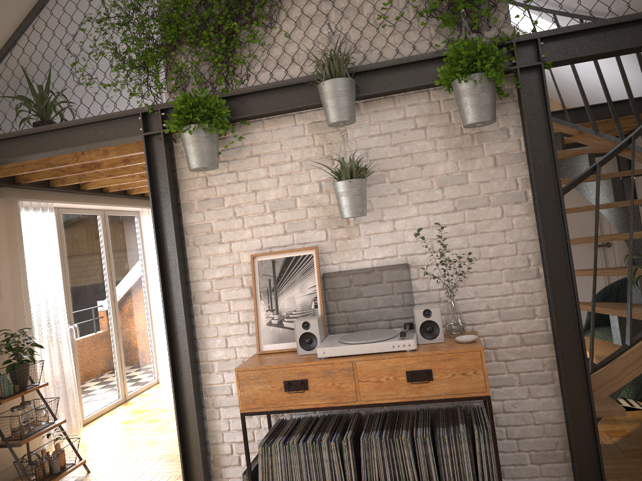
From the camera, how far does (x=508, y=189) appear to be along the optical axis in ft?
10.1

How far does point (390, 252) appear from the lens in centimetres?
320

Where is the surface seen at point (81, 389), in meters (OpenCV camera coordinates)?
(-2.46, 1.78, 5.70)

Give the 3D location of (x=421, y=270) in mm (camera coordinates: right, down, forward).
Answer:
(574, 304, 3166)

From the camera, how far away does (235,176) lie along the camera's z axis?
11.1 feet

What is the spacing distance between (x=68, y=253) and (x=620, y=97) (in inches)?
244

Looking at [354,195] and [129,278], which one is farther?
[129,278]

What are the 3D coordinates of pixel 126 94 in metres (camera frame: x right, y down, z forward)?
(-1.80, -1.13, 5.13)

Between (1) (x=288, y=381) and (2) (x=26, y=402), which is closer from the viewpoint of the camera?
(1) (x=288, y=381)

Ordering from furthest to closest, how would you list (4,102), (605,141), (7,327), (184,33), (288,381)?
(605,141) → (7,327) → (4,102) → (184,33) → (288,381)

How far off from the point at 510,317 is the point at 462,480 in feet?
2.94

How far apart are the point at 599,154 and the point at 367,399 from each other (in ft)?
10.3

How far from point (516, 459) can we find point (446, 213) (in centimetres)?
140

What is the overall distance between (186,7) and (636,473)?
382 cm

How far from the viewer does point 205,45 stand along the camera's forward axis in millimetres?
3311

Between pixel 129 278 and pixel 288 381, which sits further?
pixel 129 278

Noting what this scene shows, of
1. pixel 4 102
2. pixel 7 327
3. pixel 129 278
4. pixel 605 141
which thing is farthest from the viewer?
pixel 129 278

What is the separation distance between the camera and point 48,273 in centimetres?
503

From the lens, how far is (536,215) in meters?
2.99

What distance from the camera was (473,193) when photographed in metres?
3.11

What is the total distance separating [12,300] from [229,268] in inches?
95.4

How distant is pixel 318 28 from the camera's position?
130 inches

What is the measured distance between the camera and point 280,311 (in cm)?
323
